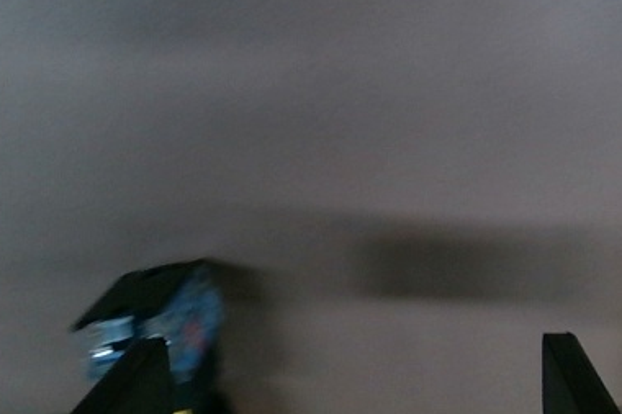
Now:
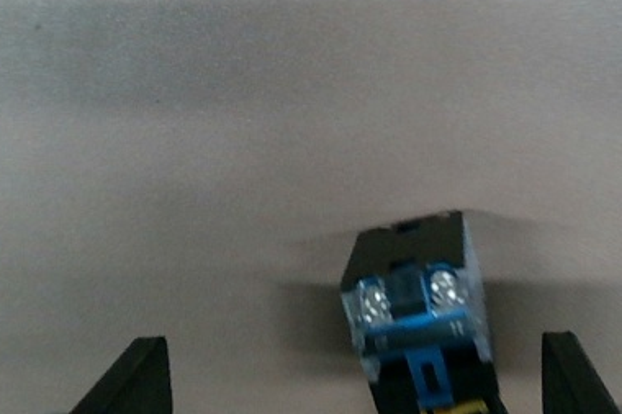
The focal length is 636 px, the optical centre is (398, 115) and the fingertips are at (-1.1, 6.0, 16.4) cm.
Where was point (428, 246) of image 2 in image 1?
[149, 294]
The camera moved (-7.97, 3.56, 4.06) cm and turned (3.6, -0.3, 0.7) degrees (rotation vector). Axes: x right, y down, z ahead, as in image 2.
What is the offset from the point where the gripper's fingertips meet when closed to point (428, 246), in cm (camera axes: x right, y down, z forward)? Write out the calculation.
In image 1: (149, 294)
Lens distortion: small
Corrected for the turn = (149, 294) rotated by (-3.6, 0.3, -0.7) degrees = (150, 341)
Disparity in x = 150 - 428 = -278 px
Pixels from centre = 150 - 398 = -248 px
Depth = (focal length · move right - pixels from centre · move ahead) / disparity = (636 · (-7.97) - (-248) · 4.06) / (-278) = (-5068.92 - (-1006.88)) / (-278) = -4062.04 / (-278) = 14.6 cm
Right of the camera = (x - centre x) · depth / focal length = (428 - 398) · 14.6 / 636 = 0.7 cm
Down from the camera = (y - centre y) · depth / focal length = (246 - 115) · 14.6 / 636 = 3.0 cm
Offset = (right, down, depth) - fingertips = (0.7, 3.0, 14.6) - (-1.1, 6.0, 16.4) = (1.8, -3.0, -1.8) cm
Would the fingertips close on that exact spot? no
